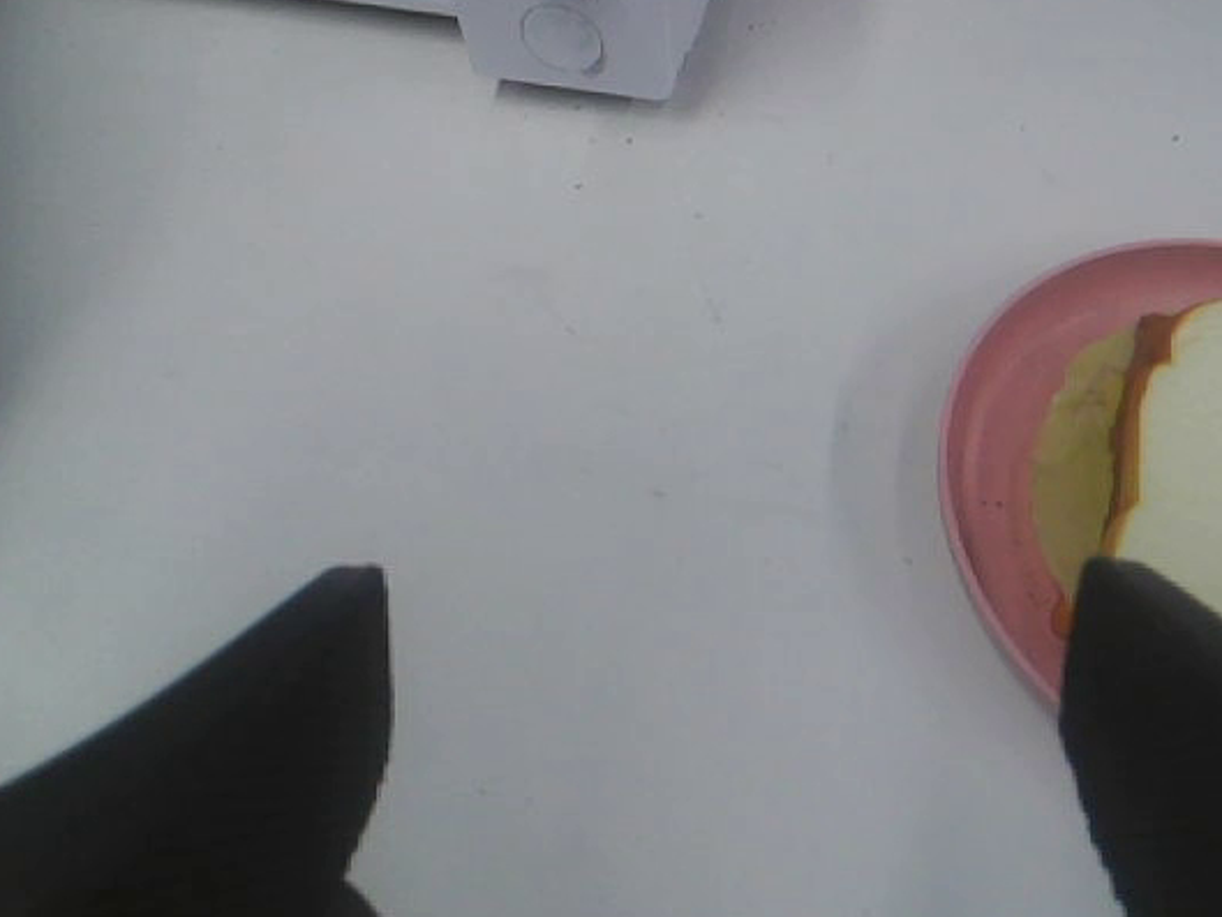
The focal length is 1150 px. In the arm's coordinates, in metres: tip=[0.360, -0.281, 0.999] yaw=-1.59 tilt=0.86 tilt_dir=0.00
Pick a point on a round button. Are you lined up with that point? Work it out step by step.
Round button: pixel (567, 42)
Going straight down, the gripper lands at: (722, 863)
Gap right in the image: about -0.064 m
Gap up in the image: about 0.319 m
Image right, in the arm's axes = (cos(yaw), sin(yaw)) = (cos(-1.59), sin(-1.59)) = (-0.019, -1.000)
Image up, in the arm's axes = (-sin(yaw), cos(yaw)) = (1.000, -0.019)
Move = gap right * image right + gap up * image up = -0.064 * (-0.019, -1.000) + 0.319 * (1.000, -0.019) = (0.320, 0.058) m
New position = tip + move = (0.360, -0.281) + (0.320, 0.058) = (0.680, -0.223) m
Distance to move = sqrt(0.320^2 + 0.058^2) = 0.325 m
Lined up (within 0.02 m)? 0.325 >= 0.02, so no
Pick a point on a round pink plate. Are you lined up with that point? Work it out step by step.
Round pink plate: pixel (1008, 379)
Going straight down, the gripper lands at: (722, 863)
Gap right in the image: about 0.108 m
Gap up in the image: about 0.164 m
Image right, in the arm's axes = (cos(yaw), sin(yaw)) = (cos(-1.59), sin(-1.59)) = (-0.019, -1.000)
Image up, in the arm's axes = (-sin(yaw), cos(yaw)) = (1.000, -0.019)
Move = gap right * image right + gap up * image up = 0.108 * (-0.019, -1.000) + 0.164 * (1.000, -0.019) = (0.162, -0.111) m
New position = tip + move = (0.360, -0.281) + (0.162, -0.111) = (0.522, -0.392) m
Distance to move = sqrt(0.162^2 + (-0.111)^2) = 0.196 m
Lined up (within 0.02 m)? 0.196 >= 0.02, so no
